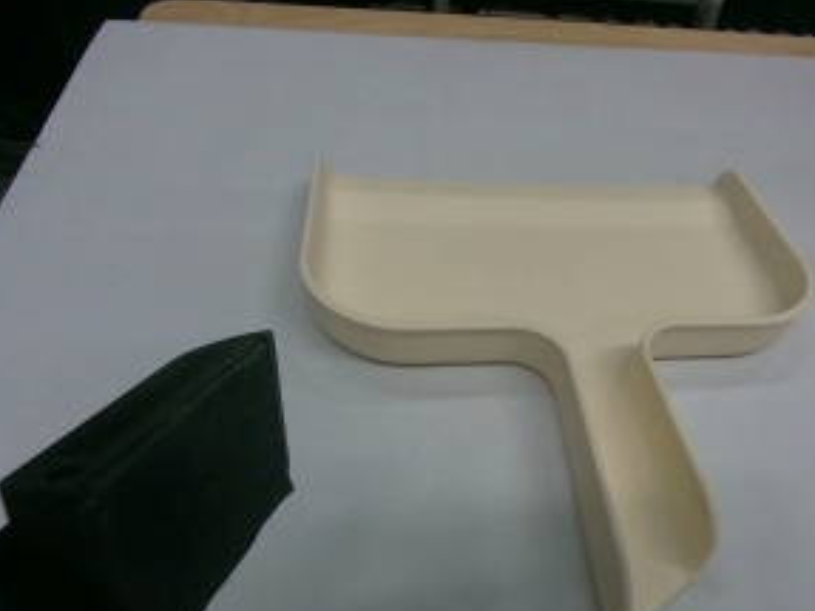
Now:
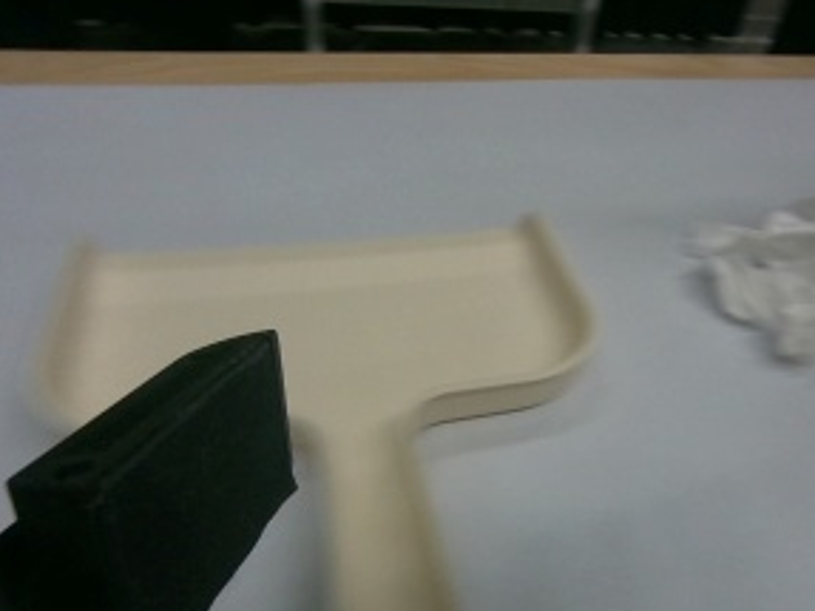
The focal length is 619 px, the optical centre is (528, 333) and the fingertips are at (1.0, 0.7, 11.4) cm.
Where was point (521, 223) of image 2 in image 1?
[717, 182]
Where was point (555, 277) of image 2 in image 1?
[762, 233]
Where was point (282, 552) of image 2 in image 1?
[531, 465]
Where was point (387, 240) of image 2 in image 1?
[591, 185]
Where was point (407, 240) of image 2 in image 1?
[610, 187]
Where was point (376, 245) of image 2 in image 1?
[582, 189]
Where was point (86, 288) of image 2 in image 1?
[327, 202]
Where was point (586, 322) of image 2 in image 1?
[800, 278]
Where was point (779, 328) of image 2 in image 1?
out of view
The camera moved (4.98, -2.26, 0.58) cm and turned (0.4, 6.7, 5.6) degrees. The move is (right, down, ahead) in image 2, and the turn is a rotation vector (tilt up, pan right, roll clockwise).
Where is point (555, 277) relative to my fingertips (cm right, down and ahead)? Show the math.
Same point in image 1: (762, 233)
Lens distortion: small
With the camera's turn undone = (762, 233) rotated by (-0.4, -6.7, -5.6) degrees = (672, 223)
Shift in x = 672 - 555 = 117 px
Pixels from centre = 672 - 528 = 144 px
Depth = (focal length × move right - pixels from centre × move ahead) / shift = (619 × 4.98 - 144 × 0.58) / 117 = (3082.62 - 83.52) / 117 = 2999.1 / 117 = 25.6 cm
Right of the camera = (x - centre x) × depth / focal length = (555 - 528) × 25.6 / 619 = 1.1 cm
Down from the camera = (y - centre y) × depth / focal length = (277 - 333) × 25.6 / 619 = -2.3 cm
Offset = (right, down, depth) - fingertips = (1.1, -2.3, 25.6) - (1.0, 0.7, 11.4) = (0.1, -3.0, 14.2) cm
Between the fingers? no
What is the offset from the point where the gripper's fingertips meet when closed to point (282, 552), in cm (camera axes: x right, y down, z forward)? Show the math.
Same point in image 1: (531, 465)
Lens distortion: small
With the camera's turn undone = (531, 465) rotated by (-0.4, -6.7, -5.6) degrees = (472, 473)
Shift in x = 472 - 282 = 190 px
Pixels from centre = 472 - 528 = -56 px
Depth = (focal length × move right - pixels from centre × move ahead) / shift = (619 × 4.98 - (-56) × 0.58) / 190 = (3082.62 - (-32.48)) / 190 = 3115.1 / 190 = 16.4 cm
Right of the camera = (x - centre x) × depth / focal length = (282 - 528) × 16.4 / 619 = -6.5 cm
Down from the camera = (y - centre y) × depth / focal length = (552 - 333) × 16.4 / 619 = 5.8 cm
Offset = (right, down, depth) - fingertips = (-6.5, 5.8, 16.4) - (1.0, 0.7, 11.4) = (-7.5, 5.1, 5.0) cm
Between the fingers? no
